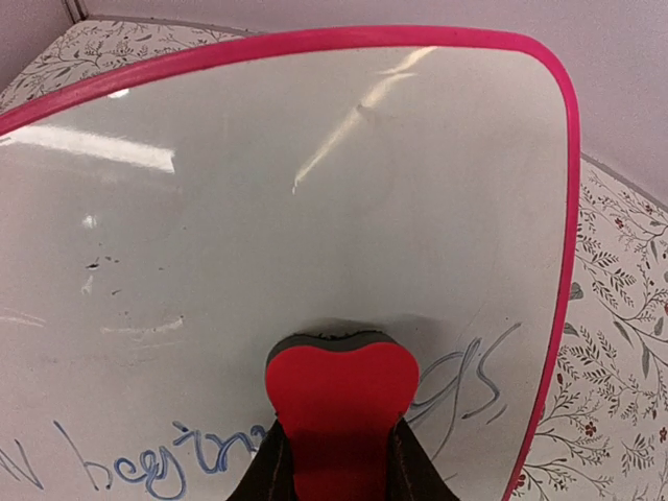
<question>Between the point at <522, 227> and the point at <124, 221>, which is further from where the shot was taken? Tell me briefly.</question>
<answer>The point at <522, 227>, by depth.</answer>
<question>how far away is the red heart-shaped eraser @ <339, 391> from the camera in this shot
(in inches) Tell me briefly.</question>
<answer>Around 3.2 in.</answer>
<question>From the camera, how far is the whiteboard @ <313, 188>? (in inches) Tell me briefly.</question>
<answer>Approximately 3.4 in.</answer>
<question>From this vantage point, how far off is the point at <495, 381>? (in inches) Tell me briefly.</question>
<answer>4.9 in.</answer>
<question>is the point at <96, 119> nearer to camera compared to the point at <378, 239>
Reply YES or NO.</question>
<answer>YES</answer>
